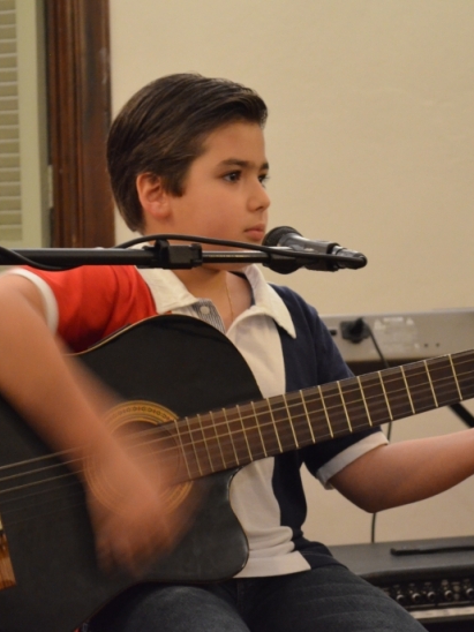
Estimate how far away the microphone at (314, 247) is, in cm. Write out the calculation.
Edges: (263, 262), (366, 257)
True size across the line of sight ≈ 10.6 cm
Size in the image = sqrt((366 - 263)^2 + (262 - 257)^2) = 103 px
Focal length ≈ 2540 px
Distance = focal length * true size / size in the image = 2540 * 10.6 / 103 = 261.4 cm
